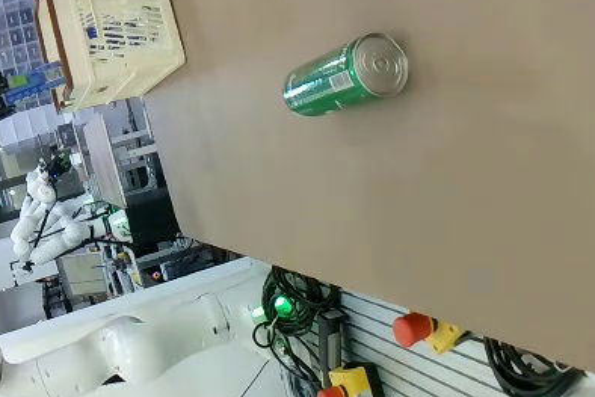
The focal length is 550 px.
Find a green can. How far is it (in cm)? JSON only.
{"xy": [348, 74], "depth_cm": 40.1}
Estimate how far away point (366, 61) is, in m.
0.391
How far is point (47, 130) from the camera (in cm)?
543.3
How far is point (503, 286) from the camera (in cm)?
37.9
